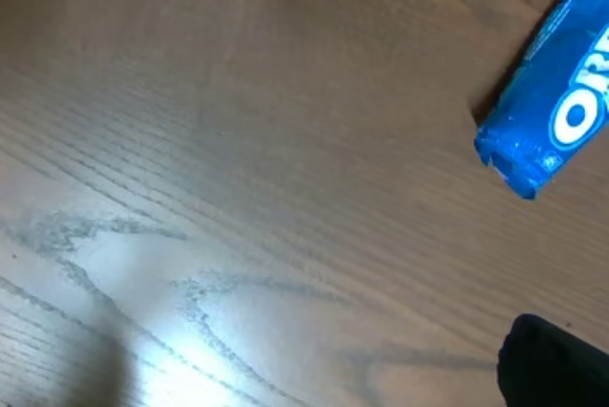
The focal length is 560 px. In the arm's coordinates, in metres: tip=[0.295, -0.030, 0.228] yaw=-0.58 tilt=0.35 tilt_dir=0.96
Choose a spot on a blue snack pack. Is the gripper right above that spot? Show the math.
Blue snack pack: at (596, 49)
Where the gripper would land: (221, 160)
Gap right in the image ~ 0.195 m
Gap up in the image ~ 0.066 m
Image right, in the arm's axes = (cos(yaw), sin(yaw)) = (cos(-0.58), sin(-0.58)) = (0.836, -0.548)
Image up, in the arm's axes = (-sin(yaw), cos(yaw)) = (0.548, 0.836)
Move = gap right * image right + gap up * image up = 0.195 * (0.836, -0.548) + 0.066 * (0.548, 0.836) = (0.199, -0.052) m
New position = tip + move = (0.295, -0.030) + (0.199, -0.052) = (0.494, -0.082) m
Length of the move = sqrt(0.199**2 + (-0.052)**2) = 0.206 m
Lined up (within 0.02 m)? 0.206 >= 0.02, so no
